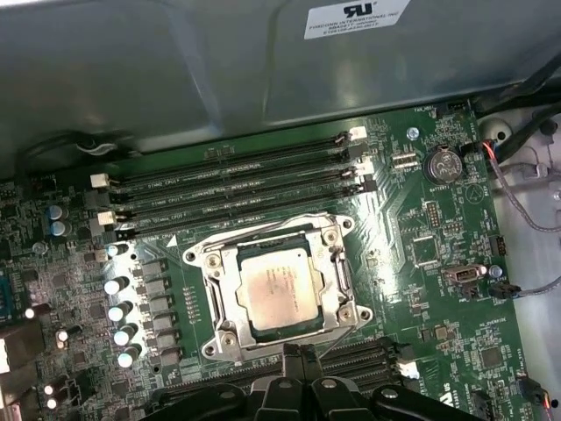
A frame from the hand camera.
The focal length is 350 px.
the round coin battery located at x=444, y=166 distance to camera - 21 centimetres
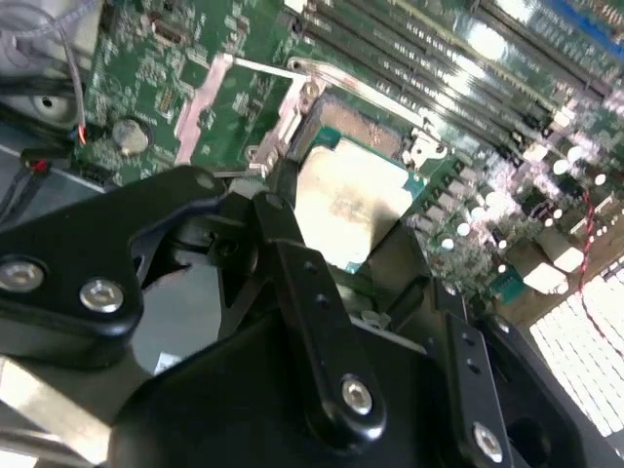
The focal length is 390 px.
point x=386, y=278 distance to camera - 14 centimetres
